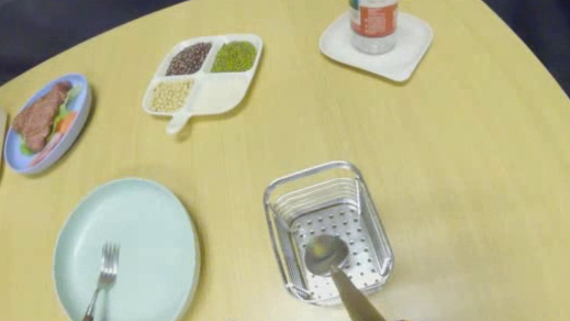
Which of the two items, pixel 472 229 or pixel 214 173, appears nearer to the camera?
pixel 472 229

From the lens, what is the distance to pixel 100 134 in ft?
1.56

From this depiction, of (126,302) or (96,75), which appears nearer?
(126,302)

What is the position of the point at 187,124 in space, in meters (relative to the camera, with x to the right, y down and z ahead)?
(-0.126, -0.053, 0.442)

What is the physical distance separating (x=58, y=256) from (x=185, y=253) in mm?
173

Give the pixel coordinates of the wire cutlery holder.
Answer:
[287,206]

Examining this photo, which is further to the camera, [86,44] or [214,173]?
[86,44]

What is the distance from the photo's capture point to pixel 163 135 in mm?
442

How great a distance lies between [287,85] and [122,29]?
459 mm

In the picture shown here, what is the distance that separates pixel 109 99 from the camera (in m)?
0.52

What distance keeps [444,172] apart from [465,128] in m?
0.07

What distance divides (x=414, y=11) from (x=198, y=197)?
43.3 centimetres

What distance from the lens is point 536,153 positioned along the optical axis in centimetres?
30.7

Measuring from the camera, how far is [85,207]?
0.38m

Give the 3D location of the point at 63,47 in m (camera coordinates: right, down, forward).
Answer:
(-0.570, -0.328, 0.720)

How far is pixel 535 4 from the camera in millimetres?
686

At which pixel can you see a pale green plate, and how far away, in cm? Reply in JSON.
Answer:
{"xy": [149, 233], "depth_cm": 35.8}

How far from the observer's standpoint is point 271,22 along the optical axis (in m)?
0.53

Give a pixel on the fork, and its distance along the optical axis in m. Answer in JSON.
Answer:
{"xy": [103, 281], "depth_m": 0.337}

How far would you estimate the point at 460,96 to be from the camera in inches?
14.62

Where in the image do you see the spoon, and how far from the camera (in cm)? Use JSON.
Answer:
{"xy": [327, 254], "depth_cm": 27.1}
